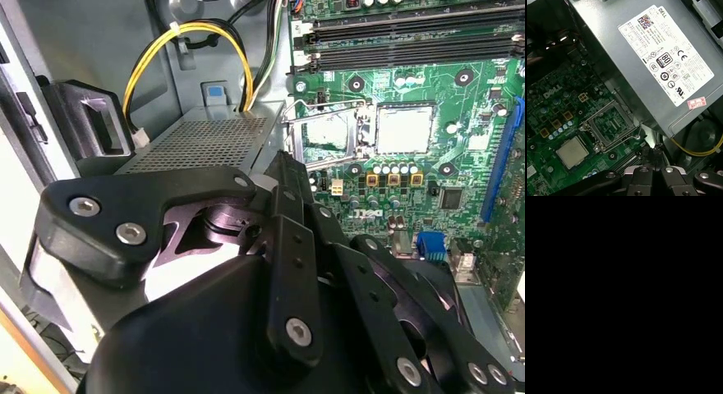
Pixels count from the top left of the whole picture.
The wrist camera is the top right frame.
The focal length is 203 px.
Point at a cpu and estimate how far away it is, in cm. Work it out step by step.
Location: (572, 151)
Endpoints: (565, 142), (580, 163)
Apparent size = sqrt((580 - 565)^2 + (163 - 142)^2) = 26 px
Actual size: about 3.4 cm
Depth = focal length * actual size / apparent size = 203 * 3.4 / 26 = 26.5 cm
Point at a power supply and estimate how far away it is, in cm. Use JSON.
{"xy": [666, 49], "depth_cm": 16.4}
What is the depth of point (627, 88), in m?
0.18
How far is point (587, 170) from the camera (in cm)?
27.1
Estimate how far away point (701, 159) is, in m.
0.31
